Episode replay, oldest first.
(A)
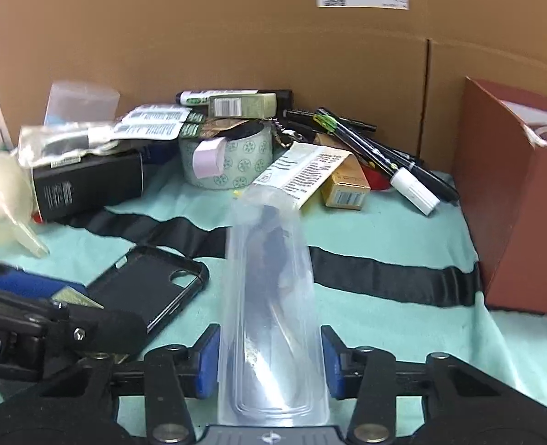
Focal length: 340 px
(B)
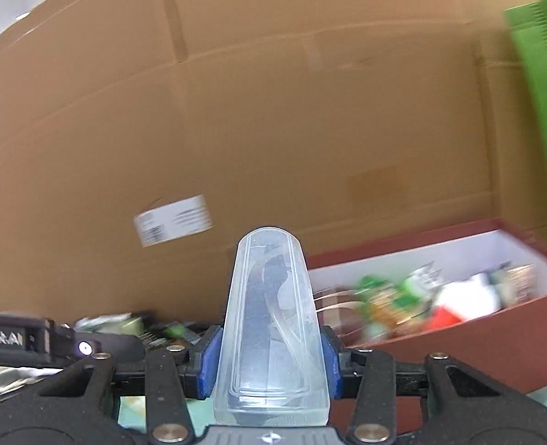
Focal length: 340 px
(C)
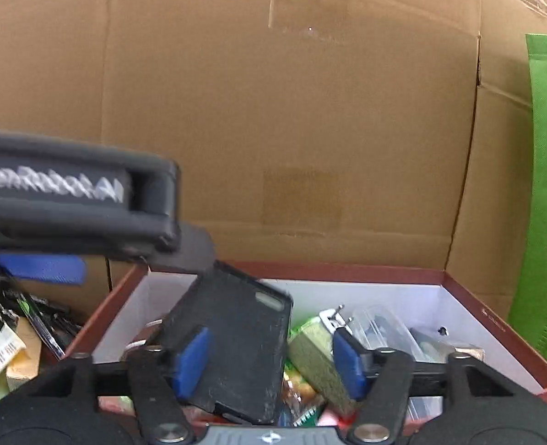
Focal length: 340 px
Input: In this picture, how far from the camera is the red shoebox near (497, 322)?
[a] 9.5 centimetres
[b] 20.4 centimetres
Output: [b] 20.4 centimetres
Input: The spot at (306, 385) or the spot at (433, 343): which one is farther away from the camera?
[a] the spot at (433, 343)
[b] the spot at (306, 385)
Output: [a] the spot at (433, 343)
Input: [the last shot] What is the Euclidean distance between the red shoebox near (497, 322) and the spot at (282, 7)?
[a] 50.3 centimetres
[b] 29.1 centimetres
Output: [b] 29.1 centimetres
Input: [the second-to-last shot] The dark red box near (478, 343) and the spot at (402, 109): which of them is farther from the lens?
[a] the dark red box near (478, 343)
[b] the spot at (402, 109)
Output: [b] the spot at (402, 109)
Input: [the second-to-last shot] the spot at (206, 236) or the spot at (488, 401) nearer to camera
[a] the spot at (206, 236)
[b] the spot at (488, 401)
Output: [b] the spot at (488, 401)
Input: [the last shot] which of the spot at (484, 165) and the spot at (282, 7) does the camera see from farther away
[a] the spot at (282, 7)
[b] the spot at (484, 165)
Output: [b] the spot at (484, 165)
